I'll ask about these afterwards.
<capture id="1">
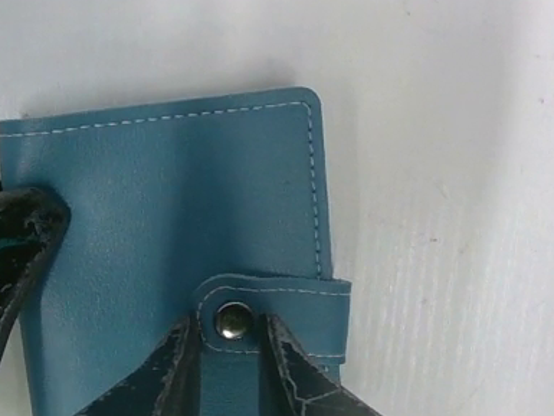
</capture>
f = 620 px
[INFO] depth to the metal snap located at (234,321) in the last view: 14.8 centimeters.
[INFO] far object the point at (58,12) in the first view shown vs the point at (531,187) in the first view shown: The point at (531,187) in the first view shown.
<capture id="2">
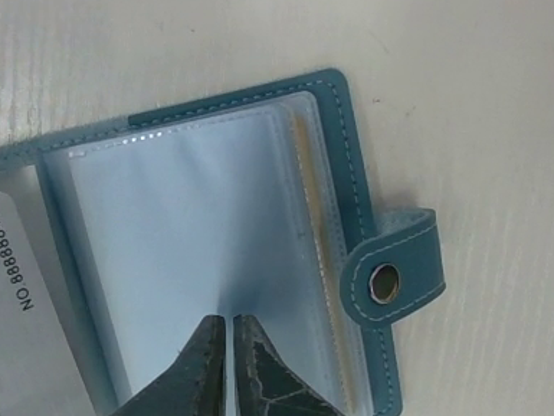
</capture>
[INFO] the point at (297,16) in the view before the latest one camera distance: 16.1 centimeters.
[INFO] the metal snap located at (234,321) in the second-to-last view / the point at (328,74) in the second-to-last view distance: 6.8 centimeters.
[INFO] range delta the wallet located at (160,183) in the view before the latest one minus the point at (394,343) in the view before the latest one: -3.3 centimeters.
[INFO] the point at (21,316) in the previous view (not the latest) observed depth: 14.4 centimeters.
